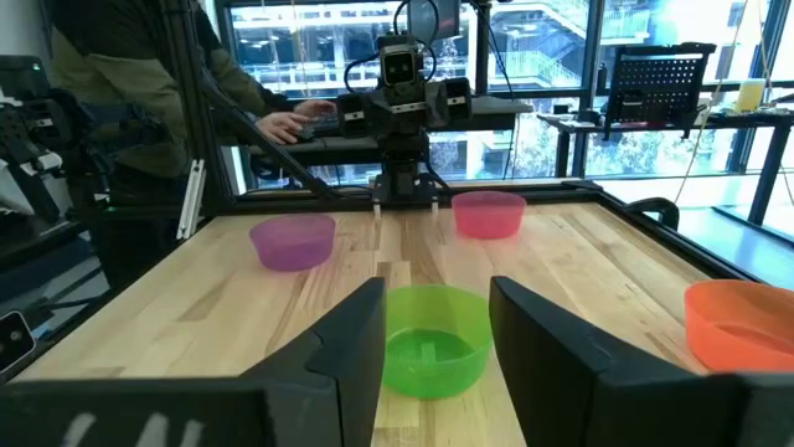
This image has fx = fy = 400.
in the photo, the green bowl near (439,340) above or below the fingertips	below
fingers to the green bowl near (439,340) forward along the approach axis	9 in
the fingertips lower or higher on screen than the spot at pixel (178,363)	higher
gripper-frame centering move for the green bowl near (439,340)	right 1 in; down 7 in
